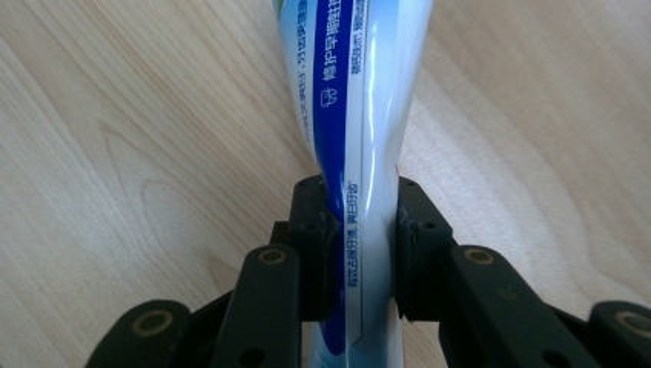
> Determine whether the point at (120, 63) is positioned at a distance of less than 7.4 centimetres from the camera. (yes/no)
no
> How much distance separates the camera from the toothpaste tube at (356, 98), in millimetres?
78 millimetres
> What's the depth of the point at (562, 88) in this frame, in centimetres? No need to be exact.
14 centimetres
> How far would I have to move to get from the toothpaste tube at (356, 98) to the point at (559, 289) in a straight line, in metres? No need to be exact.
0.13 metres
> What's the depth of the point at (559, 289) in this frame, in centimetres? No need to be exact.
14 centimetres
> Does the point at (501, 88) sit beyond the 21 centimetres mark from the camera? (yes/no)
no
